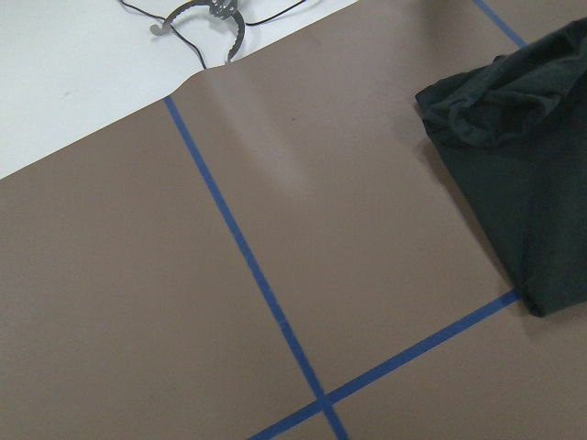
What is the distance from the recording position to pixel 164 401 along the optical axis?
1.329 feet

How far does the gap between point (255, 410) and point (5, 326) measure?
0.29 m

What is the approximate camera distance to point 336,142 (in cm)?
48.0

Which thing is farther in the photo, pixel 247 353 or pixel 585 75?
pixel 585 75

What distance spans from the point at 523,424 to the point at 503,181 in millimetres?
227

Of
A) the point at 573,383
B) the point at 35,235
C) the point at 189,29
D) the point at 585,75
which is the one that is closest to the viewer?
the point at 573,383

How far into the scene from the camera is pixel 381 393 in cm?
38.2

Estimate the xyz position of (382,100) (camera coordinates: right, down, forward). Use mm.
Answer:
(103, -141, 492)

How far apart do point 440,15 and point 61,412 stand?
24.02 inches

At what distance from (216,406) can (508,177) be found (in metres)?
0.36

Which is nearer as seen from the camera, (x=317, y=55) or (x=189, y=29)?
(x=317, y=55)

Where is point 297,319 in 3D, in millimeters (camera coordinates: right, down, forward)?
(4, 94, 415)

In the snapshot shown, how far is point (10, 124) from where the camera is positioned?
0.69 metres

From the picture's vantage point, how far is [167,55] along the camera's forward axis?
69.9 centimetres

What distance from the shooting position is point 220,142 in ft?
1.64

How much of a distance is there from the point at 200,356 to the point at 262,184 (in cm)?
19.0

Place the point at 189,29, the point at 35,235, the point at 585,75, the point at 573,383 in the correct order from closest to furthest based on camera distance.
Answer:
the point at 573,383
the point at 585,75
the point at 35,235
the point at 189,29

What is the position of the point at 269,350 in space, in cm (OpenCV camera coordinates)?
(-2.4, 12.3, 40.9)

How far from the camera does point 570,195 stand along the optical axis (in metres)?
0.42

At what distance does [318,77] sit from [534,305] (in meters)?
0.34

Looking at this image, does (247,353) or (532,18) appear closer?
(247,353)

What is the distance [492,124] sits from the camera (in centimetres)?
44.7

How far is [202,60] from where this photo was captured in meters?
0.69
